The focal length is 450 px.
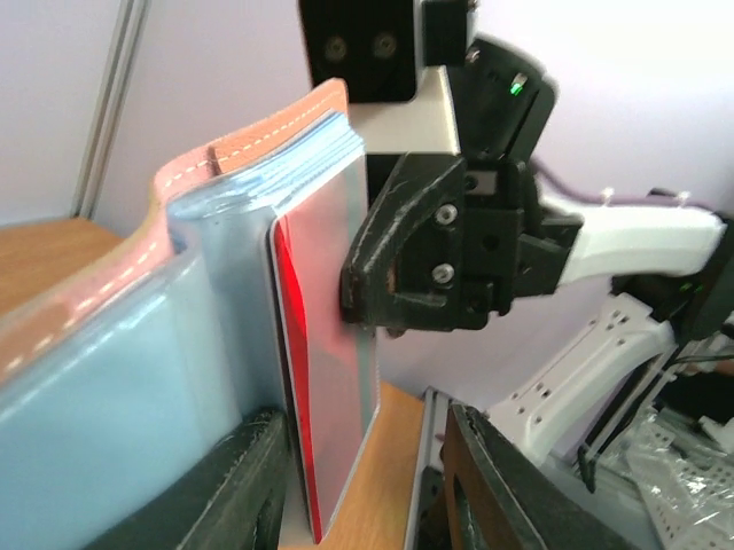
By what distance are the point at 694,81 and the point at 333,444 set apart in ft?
2.42

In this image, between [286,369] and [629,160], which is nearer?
[286,369]

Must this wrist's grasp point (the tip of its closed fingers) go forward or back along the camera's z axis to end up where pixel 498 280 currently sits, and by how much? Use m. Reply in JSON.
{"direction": "forward", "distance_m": 0.082}

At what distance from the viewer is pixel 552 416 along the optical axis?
431 millimetres

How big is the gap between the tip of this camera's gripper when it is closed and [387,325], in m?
0.03

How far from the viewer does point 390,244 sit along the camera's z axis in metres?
0.12

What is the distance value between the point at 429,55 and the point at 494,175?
51mm

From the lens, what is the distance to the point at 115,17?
720 mm

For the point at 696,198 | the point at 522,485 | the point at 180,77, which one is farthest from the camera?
the point at 180,77

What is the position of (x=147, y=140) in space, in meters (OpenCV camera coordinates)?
(-0.383, -0.233, 0.791)

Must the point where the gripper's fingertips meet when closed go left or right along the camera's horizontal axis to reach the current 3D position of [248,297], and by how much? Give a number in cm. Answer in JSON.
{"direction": "left", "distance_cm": 1.9}

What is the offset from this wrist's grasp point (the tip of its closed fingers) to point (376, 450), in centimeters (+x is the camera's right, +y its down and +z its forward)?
(1.7, 20.5, 50.2)

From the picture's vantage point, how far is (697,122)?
612mm

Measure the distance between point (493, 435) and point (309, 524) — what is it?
0.05m

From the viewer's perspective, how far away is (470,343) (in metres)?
0.77

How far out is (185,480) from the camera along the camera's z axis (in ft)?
0.21

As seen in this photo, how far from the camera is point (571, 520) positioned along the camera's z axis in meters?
0.06

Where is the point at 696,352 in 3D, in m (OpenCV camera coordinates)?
(0.500, 0.121, 0.667)

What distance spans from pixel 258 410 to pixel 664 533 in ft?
2.71

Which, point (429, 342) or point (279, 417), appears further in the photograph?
point (429, 342)

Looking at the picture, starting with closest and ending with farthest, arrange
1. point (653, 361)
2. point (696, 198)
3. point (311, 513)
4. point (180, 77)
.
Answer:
point (311, 513)
point (696, 198)
point (653, 361)
point (180, 77)

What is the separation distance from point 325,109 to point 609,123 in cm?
66.6

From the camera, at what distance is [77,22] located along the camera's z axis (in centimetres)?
66.3

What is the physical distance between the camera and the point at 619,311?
0.44m

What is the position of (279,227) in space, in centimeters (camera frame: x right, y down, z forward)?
(-1.3, -0.7, 7.0)

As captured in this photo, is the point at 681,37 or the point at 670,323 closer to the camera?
the point at 670,323

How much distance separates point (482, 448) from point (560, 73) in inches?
27.07
